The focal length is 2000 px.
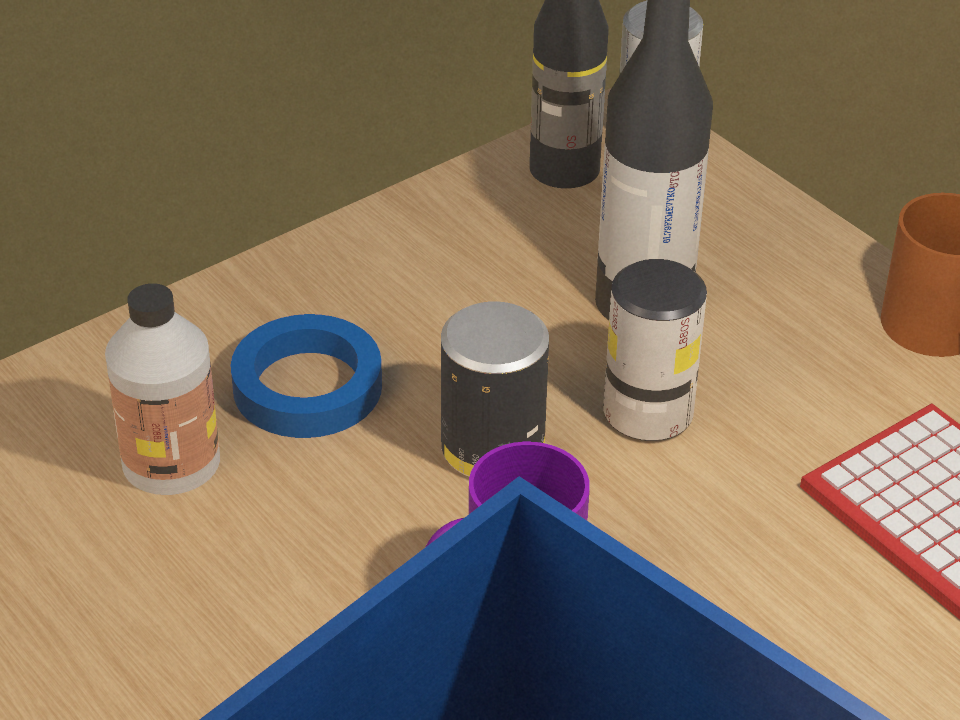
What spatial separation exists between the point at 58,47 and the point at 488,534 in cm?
217.3

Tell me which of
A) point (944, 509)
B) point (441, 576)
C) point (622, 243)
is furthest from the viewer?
point (622, 243)

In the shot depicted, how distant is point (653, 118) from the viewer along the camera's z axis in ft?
4.61

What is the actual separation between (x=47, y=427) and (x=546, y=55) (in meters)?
0.49

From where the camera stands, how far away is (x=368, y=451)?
143.0cm

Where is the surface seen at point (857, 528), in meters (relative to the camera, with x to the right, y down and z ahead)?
(0.259, 0.115, 1.367)

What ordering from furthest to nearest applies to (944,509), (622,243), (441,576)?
(622,243) > (944,509) > (441,576)

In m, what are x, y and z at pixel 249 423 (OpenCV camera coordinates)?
(-0.167, 0.046, 1.450)

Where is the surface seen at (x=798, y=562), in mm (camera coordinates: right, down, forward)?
(216, 137, 1353)

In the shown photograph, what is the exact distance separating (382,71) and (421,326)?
1.56m

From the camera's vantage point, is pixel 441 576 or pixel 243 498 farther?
pixel 243 498

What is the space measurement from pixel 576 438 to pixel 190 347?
0.955 ft

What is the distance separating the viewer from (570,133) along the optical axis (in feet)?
5.35

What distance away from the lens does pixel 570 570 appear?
3.584 feet

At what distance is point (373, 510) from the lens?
138.5cm

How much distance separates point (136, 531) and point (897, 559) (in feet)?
1.70

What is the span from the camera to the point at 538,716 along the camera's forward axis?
3.922ft

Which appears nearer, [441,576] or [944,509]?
[441,576]

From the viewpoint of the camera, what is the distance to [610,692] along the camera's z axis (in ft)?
3.69

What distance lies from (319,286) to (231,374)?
144 millimetres

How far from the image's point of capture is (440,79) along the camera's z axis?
118.85 inches

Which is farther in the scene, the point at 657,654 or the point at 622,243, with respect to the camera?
the point at 622,243

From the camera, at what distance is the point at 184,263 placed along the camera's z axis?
2680mm
